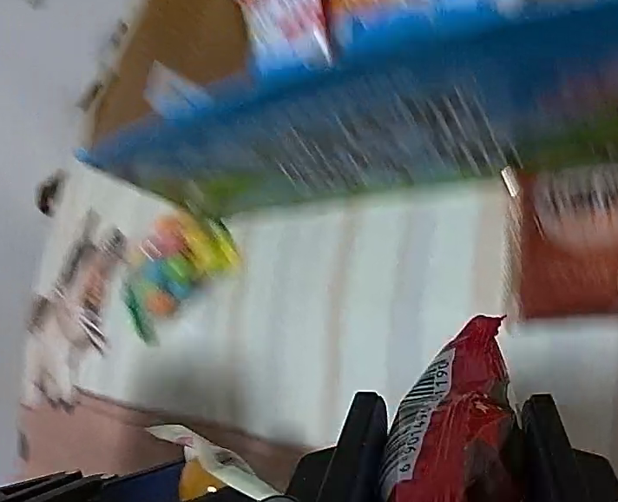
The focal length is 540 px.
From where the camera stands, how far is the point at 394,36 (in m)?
0.139

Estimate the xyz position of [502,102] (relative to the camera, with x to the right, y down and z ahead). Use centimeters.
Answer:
(5.9, -4.8, 15.9)

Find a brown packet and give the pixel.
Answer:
(611,239)

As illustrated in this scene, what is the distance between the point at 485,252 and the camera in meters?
0.200

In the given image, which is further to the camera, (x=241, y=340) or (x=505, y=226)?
(x=241, y=340)

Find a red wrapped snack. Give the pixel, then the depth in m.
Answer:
[459, 465], 0.088 m

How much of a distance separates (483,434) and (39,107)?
3.876ft

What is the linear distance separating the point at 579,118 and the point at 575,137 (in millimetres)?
13

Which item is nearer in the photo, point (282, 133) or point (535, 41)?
point (535, 41)

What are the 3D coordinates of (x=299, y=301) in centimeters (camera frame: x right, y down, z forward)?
(-0.5, 2.4, 25.7)

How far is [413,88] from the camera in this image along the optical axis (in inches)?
6.36

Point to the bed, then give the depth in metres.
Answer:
(370, 291), 0.231 metres

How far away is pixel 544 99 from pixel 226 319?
0.648 feet

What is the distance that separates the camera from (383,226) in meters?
0.237

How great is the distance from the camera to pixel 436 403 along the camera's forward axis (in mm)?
102

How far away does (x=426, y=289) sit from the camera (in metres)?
0.213

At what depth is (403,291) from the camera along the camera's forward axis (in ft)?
0.721

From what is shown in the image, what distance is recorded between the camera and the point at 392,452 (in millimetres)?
100

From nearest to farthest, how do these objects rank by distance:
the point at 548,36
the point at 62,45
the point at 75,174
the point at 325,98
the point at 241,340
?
the point at 548,36 → the point at 325,98 → the point at 241,340 → the point at 75,174 → the point at 62,45

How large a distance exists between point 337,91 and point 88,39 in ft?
3.952
